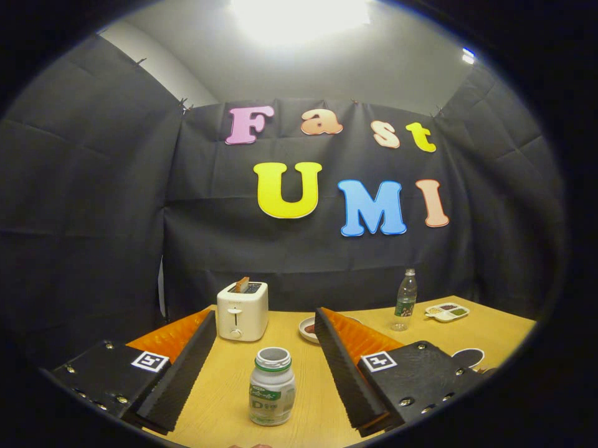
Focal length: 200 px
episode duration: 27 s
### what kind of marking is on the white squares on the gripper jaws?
black-and-white fiducial tag patterns

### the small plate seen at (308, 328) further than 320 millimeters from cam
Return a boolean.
true

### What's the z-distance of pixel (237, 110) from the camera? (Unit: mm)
about 1014 millimeters

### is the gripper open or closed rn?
It's open, with a wide gap between the two jaws.

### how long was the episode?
27 s

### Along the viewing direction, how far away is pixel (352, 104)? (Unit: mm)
about 1094 millimeters

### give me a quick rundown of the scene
A two-jaw gripper reaches over a light wood-look table with a white toaster, a white and green bottle, a clear plastic bottle and some dishes on it. Behind the table hang dark curtains with big colourful letters spelling "Fast UMI".

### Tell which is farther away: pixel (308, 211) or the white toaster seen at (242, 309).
pixel (308, 211)

